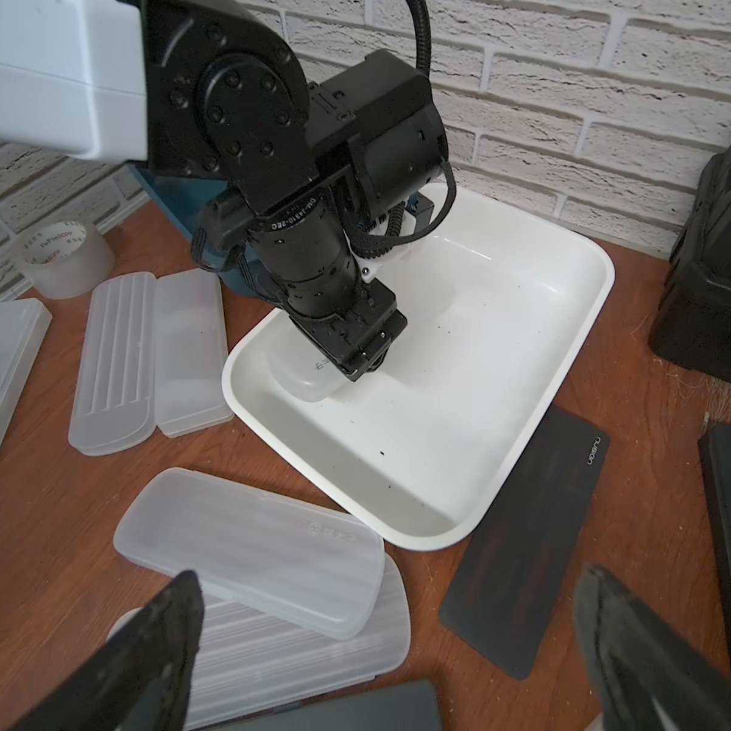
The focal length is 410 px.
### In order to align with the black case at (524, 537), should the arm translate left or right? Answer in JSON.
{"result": "right"}

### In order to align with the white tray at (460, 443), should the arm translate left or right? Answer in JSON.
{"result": "right"}

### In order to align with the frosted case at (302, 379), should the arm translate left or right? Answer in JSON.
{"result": "left"}

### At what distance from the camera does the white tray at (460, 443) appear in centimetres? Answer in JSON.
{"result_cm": 38.2}

